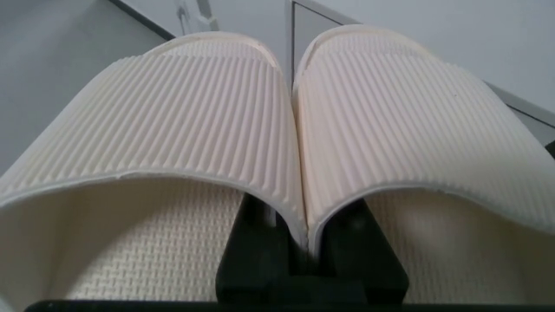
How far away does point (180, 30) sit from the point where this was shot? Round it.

1.3 meters

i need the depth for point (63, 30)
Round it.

1.6 meters

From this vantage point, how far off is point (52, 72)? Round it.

1.5 meters

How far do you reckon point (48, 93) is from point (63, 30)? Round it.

0.4 meters

